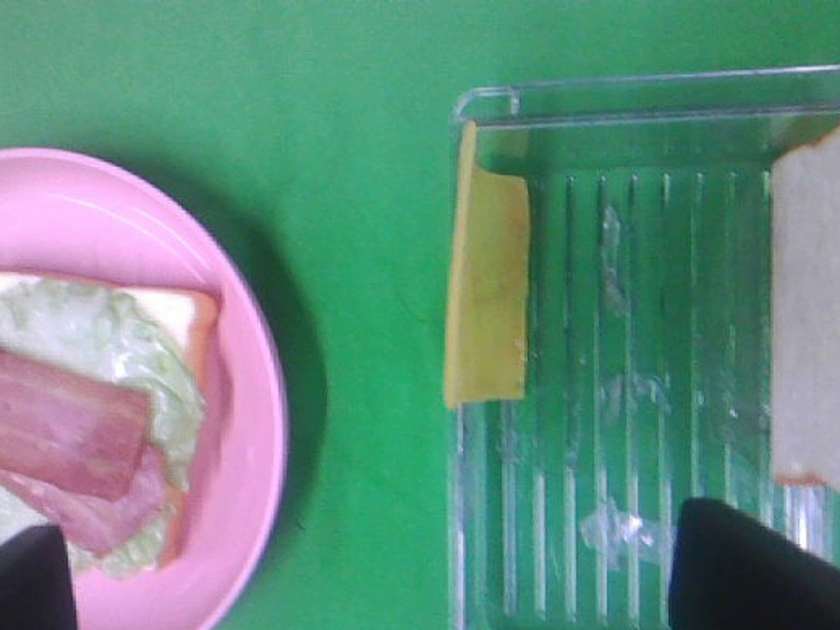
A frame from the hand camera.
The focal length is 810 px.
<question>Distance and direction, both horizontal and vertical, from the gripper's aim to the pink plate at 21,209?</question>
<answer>134 mm left; 10 mm up.</answer>
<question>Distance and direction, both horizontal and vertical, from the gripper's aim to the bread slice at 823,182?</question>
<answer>139 mm right; 35 mm up.</answer>
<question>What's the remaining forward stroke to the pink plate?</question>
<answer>238 mm.</answer>
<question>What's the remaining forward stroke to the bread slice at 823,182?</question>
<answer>138 mm.</answer>
